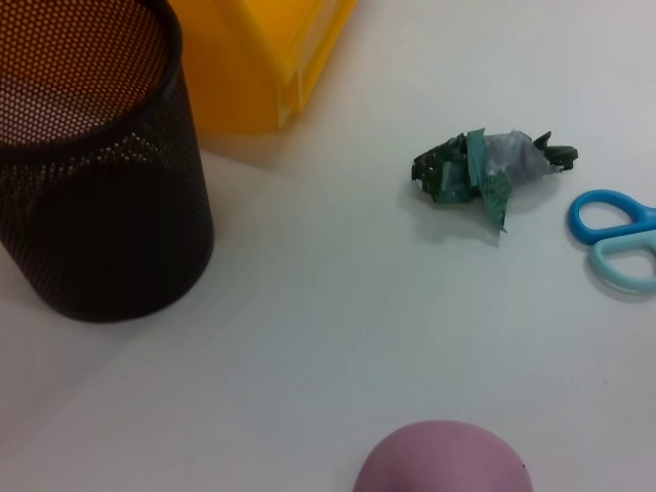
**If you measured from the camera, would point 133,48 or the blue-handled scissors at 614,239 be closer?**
Point 133,48 is nearer.

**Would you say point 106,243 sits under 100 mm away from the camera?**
No.

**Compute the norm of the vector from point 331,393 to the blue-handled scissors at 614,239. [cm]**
14.3 cm or so.

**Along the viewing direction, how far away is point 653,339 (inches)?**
Maybe 10.0 in.

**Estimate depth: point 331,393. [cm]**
Roughly 23.6 cm.

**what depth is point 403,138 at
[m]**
0.311 m or so.

